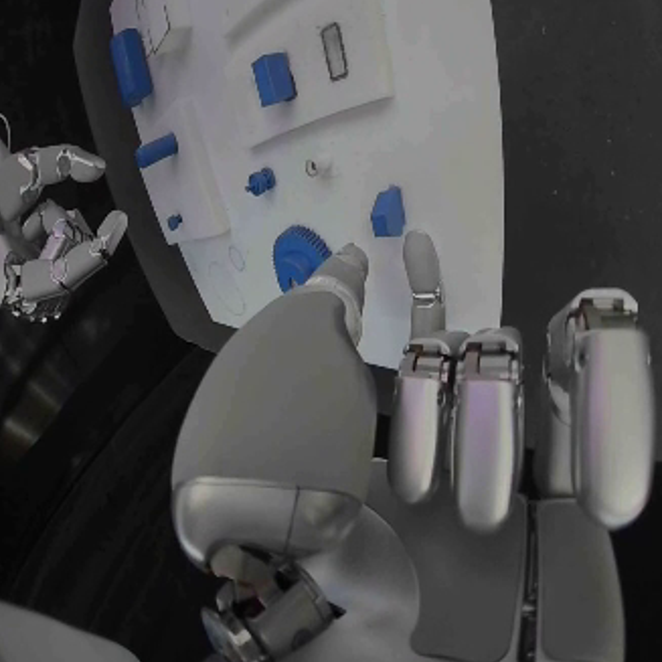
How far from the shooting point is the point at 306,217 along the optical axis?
0.185 meters

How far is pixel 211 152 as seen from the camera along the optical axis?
20.6 centimetres

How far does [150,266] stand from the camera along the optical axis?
0.479 m

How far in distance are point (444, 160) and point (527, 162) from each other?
0.040m

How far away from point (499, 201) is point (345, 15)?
0.343 ft

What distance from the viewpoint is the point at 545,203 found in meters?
0.097

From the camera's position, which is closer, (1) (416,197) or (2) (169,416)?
(1) (416,197)

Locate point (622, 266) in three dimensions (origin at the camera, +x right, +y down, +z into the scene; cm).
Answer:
(14.3, -2.4, 8.4)

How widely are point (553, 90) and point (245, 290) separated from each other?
283 millimetres

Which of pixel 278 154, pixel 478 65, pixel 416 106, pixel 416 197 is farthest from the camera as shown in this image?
pixel 278 154

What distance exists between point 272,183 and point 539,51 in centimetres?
17.2

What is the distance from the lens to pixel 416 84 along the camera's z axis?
4.03 inches

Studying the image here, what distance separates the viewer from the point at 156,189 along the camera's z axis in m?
0.269

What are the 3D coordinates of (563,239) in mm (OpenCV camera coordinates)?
(113, -35, 99)

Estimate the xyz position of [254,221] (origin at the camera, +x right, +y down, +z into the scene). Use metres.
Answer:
(-0.066, -0.071, 0.220)

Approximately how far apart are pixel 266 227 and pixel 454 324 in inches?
6.09

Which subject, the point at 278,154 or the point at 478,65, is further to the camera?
the point at 278,154

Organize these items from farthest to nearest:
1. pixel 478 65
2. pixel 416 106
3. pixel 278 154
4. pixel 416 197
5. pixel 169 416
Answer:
pixel 169 416, pixel 278 154, pixel 416 197, pixel 416 106, pixel 478 65

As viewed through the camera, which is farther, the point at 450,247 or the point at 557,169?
the point at 450,247

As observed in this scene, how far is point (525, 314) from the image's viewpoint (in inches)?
5.17

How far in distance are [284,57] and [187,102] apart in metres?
0.122

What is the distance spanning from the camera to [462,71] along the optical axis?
8.8 cm

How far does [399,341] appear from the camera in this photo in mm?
195
